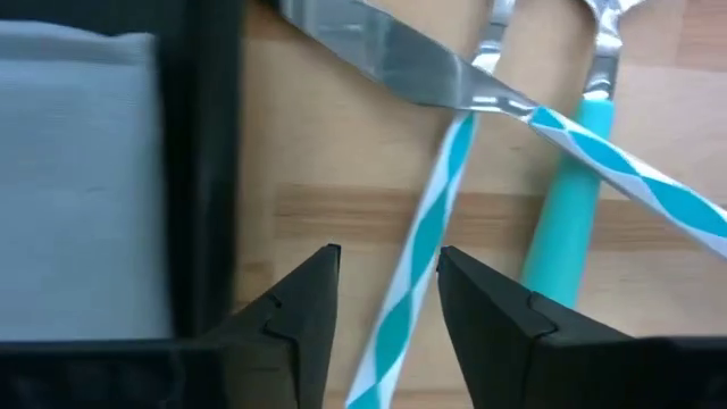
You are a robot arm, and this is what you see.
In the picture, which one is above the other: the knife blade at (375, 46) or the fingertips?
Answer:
the knife blade at (375, 46)
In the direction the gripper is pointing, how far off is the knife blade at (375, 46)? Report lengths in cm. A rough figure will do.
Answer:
around 3 cm
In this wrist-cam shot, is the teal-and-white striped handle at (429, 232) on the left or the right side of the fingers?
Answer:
right
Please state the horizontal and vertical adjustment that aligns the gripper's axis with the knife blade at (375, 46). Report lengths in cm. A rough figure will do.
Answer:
left 1 cm / up 6 cm
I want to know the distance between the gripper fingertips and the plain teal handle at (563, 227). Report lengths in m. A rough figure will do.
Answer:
around 0.05 m
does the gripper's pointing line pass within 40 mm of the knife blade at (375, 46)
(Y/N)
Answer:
N
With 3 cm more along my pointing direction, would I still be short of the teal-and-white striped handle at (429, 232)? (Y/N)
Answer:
N
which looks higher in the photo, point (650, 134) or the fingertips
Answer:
point (650, 134)
